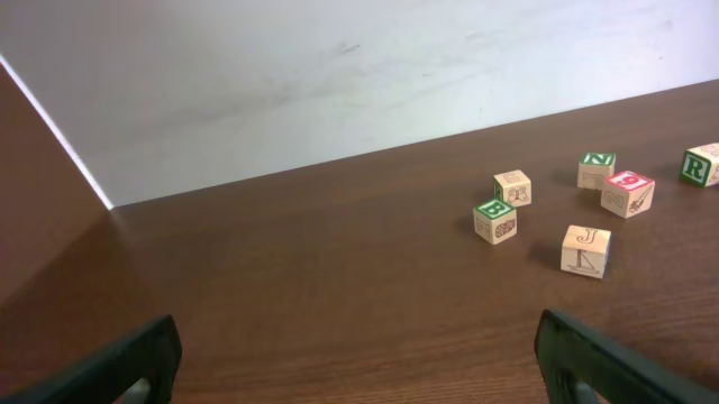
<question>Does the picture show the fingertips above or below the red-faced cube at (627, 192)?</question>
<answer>below</answer>
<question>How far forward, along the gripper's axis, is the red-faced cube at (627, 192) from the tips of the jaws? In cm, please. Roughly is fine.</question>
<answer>~24 cm</answer>
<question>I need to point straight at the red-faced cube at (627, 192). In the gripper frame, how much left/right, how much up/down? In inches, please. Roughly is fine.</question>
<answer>right: 10 in, down: 3 in</answer>
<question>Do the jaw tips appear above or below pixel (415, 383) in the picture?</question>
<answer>above</answer>
